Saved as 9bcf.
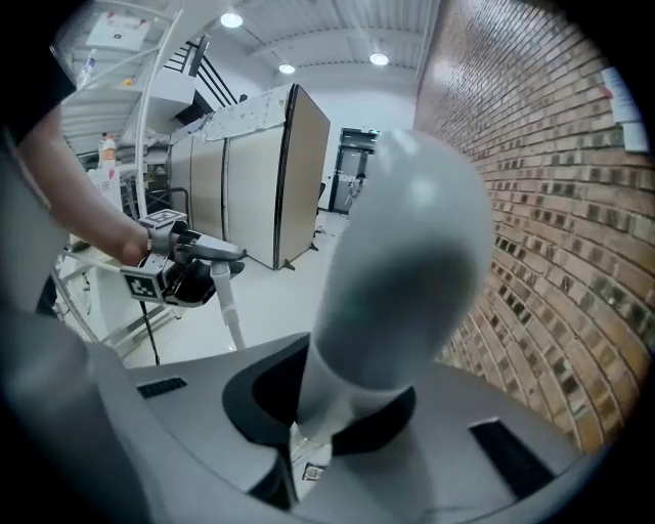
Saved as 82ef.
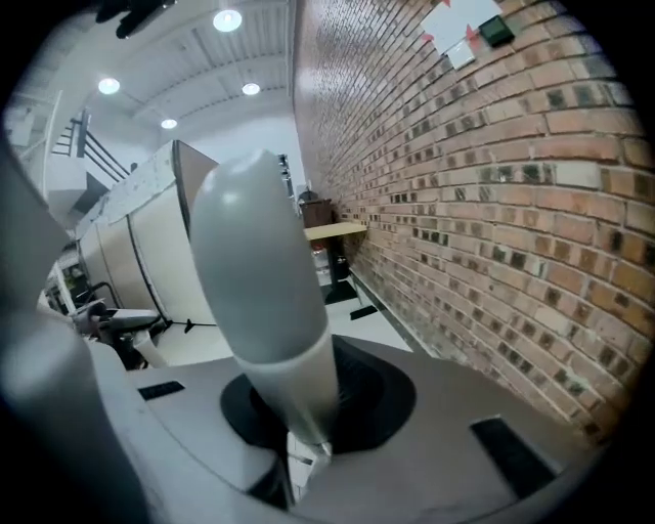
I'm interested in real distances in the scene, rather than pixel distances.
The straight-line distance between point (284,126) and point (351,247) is 5.68 metres.
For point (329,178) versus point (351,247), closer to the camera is point (351,247).
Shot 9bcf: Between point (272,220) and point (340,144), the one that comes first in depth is point (272,220).
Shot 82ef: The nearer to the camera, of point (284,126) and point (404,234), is point (404,234).
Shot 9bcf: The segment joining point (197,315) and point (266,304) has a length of 0.53 metres.
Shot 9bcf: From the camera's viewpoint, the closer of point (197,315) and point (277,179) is point (197,315).
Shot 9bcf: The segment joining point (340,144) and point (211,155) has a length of 4.80 metres.
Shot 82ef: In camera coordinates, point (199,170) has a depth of 1.14 metres.
